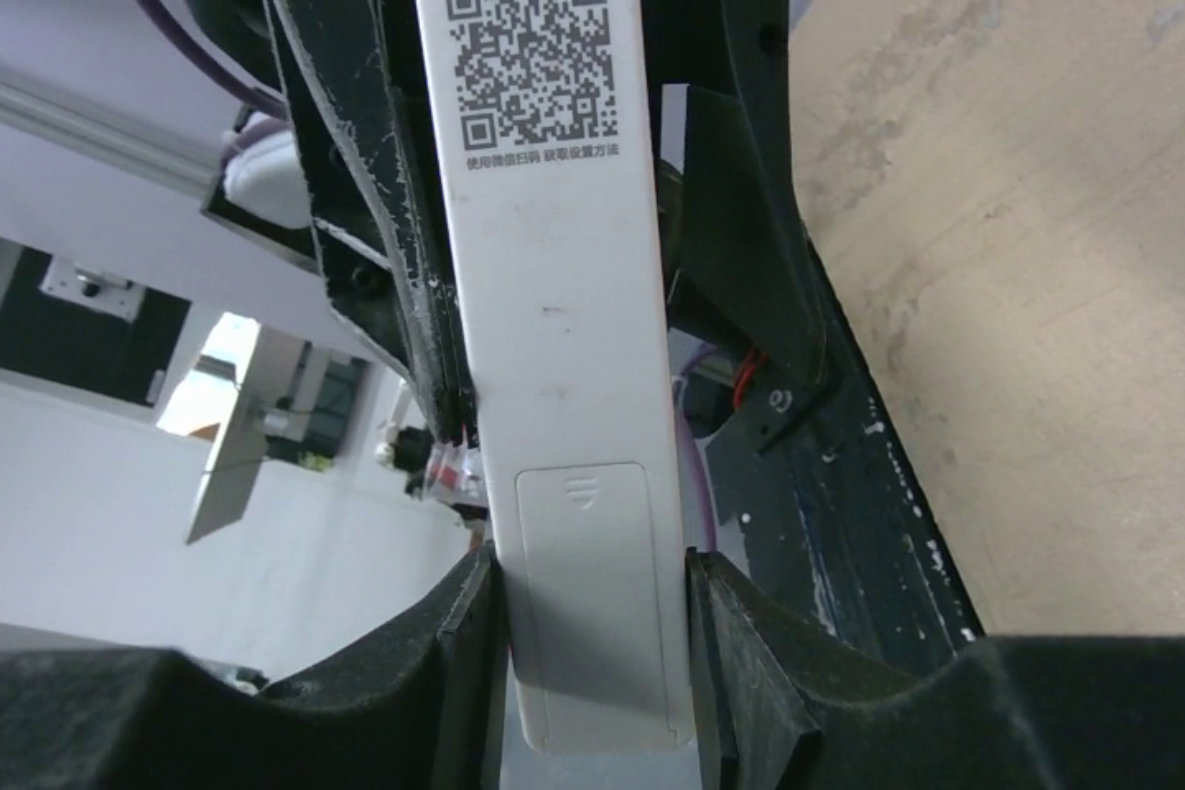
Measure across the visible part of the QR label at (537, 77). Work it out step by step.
Actual size ≈ 2.5 cm
Edge pixels: (456, 85), (613, 70)
Size in pixels = √((613 - 456)² + (85 - 70)²) = 158 px
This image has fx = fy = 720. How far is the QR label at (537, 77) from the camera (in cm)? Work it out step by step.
Distance from the camera = focal length · actual size / size in pixels = 720 · 2.5 / 158 = 11.4 cm
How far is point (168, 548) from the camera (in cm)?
253.6
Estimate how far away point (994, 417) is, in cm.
29.0
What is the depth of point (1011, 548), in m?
0.265
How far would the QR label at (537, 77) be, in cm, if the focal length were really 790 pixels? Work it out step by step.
Distance from the camera = focal length · actual size / size in pixels = 790 · 2.5 / 158 = 12.5 cm
